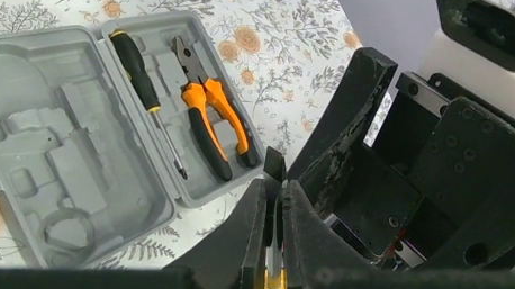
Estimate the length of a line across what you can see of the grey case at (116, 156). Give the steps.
Actual span ≈ 19.9 cm
Edges: (53, 30), (153, 230)
Span in the image = √((153 − 53)² + (230 − 30)²) = 224 px
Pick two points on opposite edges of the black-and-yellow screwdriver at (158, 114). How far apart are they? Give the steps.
Actual span ≈ 15.5 cm
Edges: (117, 30), (187, 174)
Span in the image = √((187 − 117)² + (174 − 30)²) = 160 px
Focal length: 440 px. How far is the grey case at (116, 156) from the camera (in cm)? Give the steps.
Distance = focal length × actual span / span in the image = 440 × 19.9 / 224 = 39.1 cm
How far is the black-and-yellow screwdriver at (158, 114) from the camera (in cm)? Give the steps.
Distance = focal length × actual span / span in the image = 440 × 15.5 / 160 = 42.6 cm
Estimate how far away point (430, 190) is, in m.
0.20
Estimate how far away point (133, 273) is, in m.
0.03
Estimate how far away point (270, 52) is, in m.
0.59
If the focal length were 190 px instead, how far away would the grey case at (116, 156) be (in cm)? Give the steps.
Distance = focal length × actual span / span in the image = 190 × 19.9 / 224 = 16.9 cm
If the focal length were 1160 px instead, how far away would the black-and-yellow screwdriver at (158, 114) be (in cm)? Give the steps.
Distance = focal length × actual span / span in the image = 1160 × 15.5 / 160 = 112.4 cm
